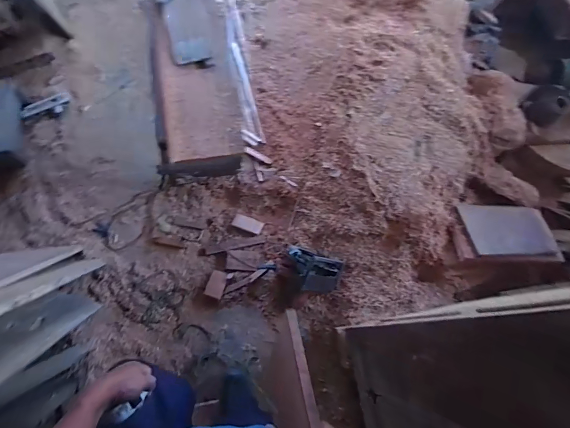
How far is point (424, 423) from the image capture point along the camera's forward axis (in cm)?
92.7

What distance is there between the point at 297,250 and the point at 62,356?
3.215ft

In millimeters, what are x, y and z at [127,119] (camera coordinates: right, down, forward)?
(-810, -483, 1809)

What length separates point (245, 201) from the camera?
5.451 feet

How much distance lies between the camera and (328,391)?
1.436 m

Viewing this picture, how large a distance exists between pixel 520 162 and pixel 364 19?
3.773 ft

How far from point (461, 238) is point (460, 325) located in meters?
0.823

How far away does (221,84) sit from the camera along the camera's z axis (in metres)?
1.272

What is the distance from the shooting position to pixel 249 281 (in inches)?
59.60

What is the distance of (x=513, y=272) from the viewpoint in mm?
1548

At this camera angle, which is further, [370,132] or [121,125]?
[121,125]

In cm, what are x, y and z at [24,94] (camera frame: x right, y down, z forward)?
(-131.0, -60.2, 174.4)

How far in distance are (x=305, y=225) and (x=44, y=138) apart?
53.18 inches

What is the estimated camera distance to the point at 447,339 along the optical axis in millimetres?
807

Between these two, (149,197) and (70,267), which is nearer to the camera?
(70,267)

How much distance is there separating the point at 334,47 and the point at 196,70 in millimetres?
771

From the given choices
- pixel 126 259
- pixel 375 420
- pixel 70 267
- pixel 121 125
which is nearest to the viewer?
pixel 375 420

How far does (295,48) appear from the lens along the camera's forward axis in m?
1.854

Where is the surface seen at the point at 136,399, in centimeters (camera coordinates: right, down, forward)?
(-26.0, 32.4, 61.5)

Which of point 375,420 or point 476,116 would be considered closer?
point 375,420

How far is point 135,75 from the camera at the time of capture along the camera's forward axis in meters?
1.784

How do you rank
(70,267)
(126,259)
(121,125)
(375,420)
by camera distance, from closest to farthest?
(375,420)
(70,267)
(126,259)
(121,125)

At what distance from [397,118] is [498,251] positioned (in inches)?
26.57
